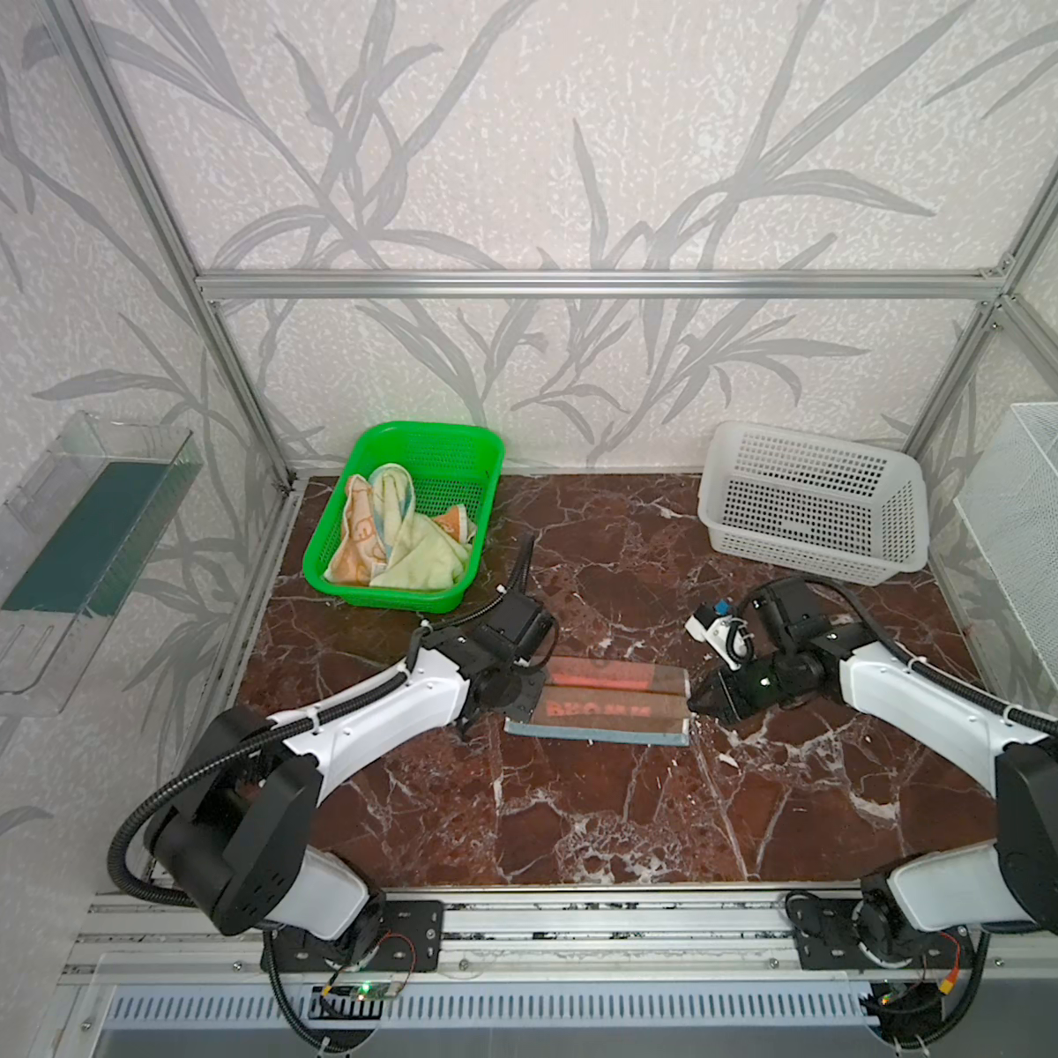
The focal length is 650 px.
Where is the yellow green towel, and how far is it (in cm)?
(420, 553), 103.8 cm
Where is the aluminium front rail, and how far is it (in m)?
(480, 935), 0.767 m
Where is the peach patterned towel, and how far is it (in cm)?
(360, 554), 103.4 cm
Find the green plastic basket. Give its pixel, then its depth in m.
(404, 525), 1.066 m
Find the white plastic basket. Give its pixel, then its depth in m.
(854, 511), 1.175 m
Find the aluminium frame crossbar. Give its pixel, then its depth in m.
(558, 283), 0.967 m
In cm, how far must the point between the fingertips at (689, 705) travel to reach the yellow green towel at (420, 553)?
47.6
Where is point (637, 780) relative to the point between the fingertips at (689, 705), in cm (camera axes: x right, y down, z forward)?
-6.9, 10.4, 1.2
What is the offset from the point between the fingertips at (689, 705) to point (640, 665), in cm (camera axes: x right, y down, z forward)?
-5.3, -3.0, 11.5
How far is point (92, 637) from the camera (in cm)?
63.0
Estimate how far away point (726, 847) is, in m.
0.820
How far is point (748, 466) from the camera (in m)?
1.219
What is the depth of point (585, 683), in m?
0.947
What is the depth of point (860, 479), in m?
1.169
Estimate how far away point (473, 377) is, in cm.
112.3
